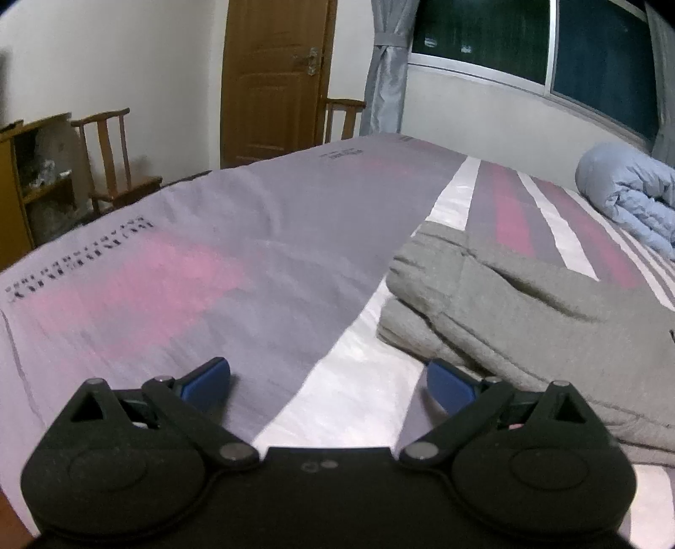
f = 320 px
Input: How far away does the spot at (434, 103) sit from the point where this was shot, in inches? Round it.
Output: Maybe 54 in.
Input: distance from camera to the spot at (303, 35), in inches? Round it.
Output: Somewhere near 54 in.
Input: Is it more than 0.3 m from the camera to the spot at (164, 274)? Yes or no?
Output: No.
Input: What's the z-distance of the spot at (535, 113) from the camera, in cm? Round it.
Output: Roughly 116 cm.
